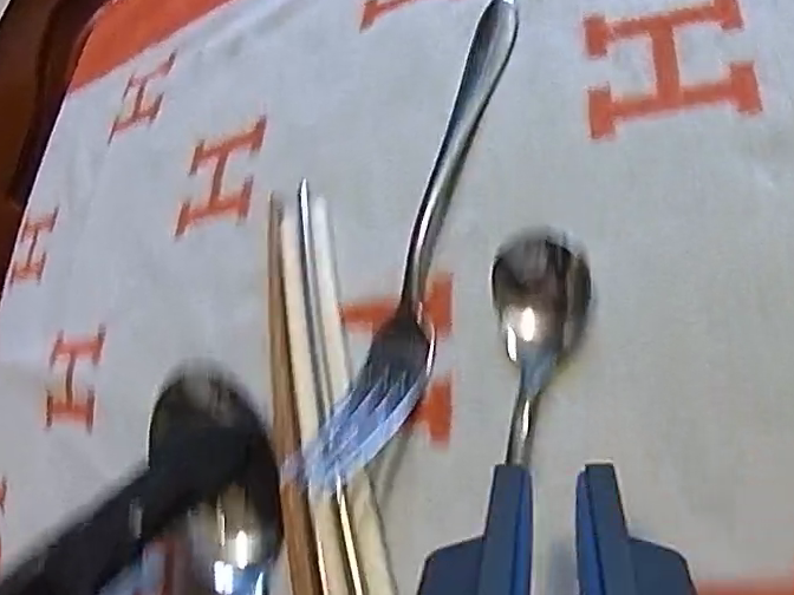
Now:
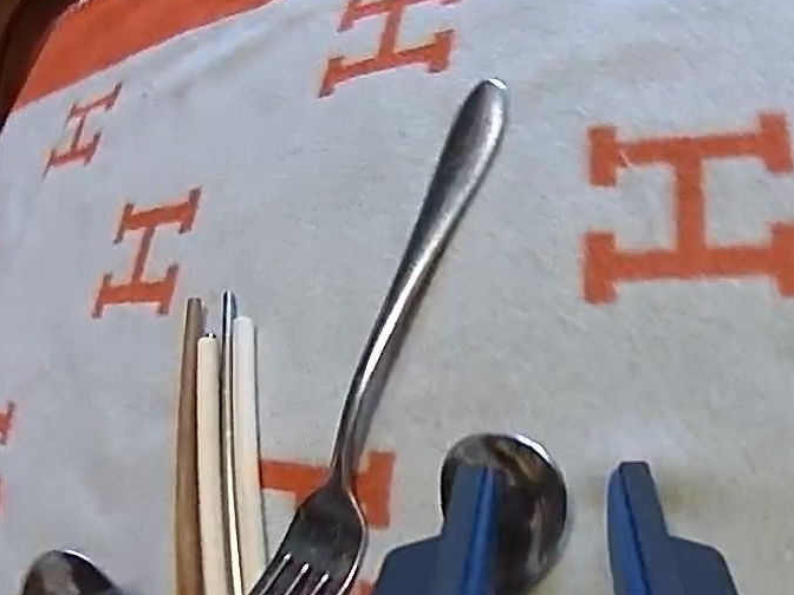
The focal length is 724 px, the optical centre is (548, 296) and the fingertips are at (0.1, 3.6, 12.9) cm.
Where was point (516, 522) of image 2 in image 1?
[555, 292]
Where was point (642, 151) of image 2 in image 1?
[626, 29]
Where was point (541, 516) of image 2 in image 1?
[572, 286]
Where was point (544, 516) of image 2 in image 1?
[574, 286]
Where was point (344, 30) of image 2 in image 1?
out of view
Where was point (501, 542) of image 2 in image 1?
[540, 305]
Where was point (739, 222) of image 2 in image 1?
[704, 67]
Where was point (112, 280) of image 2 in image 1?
[191, 204]
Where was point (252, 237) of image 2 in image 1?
[316, 143]
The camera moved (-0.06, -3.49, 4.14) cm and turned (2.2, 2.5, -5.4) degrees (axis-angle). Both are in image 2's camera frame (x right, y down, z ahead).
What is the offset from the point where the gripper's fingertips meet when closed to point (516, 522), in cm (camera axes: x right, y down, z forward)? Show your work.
Same point in image 1: (555, 292)
Lens distortion: small
With the camera's turn undone = (555, 292) rotated by (-2.2, -2.5, 5.4) degrees = (522, 319)
Shift in y = 319 − 522 = -203 px
Pixels from centre = 319 − 296 = 23 px
Depth = (focal length × move down − pixels from centre × move ahead) / shift = (724 × (-3.49) − 23 × 4.14) / (-203) = (-2526.76 − 95.22) / (-203) = -2621.98 / (-203) = 12.9 cm
Right of the camera = (x − centre x) × depth / focal length = (516 − 548) × 12.9 / 724 = -0.6 cm
Down from the camera = (y − centre y) × depth / focal length = (522 − 296) × 12.9 / 724 = 4.0 cm
Offset = (right, down, depth) − fingertips = (-0.6, 4.0, 12.9) − (0.1, 3.6, 12.9) = (-0.7, 0.4, 0.0) cm
If I closed now, would that point be between the fingertips? yes
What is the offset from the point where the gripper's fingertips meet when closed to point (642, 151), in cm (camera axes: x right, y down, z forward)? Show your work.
Same point in image 1: (626, 29)
Lens distortion: too large to triangulate
Estimated depth ≈ 15.9 cm
Right of the camera = (x − centre x) × depth / focal length = (642 − 548) × 15.9 / 724 = 2.1 cm
Down from the camera = (y − centre y) × depth / focal length = (151 − 296) × 15.9 / 724 = -3.2 cm
Offset = (right, down, depth) − fingertips = (2.1, -3.2, 15.9) − (0.1, 3.6, 12.9) = (2.0, -6.8, 3.0) cm
If I closed now, would that point be between the fingertips? no
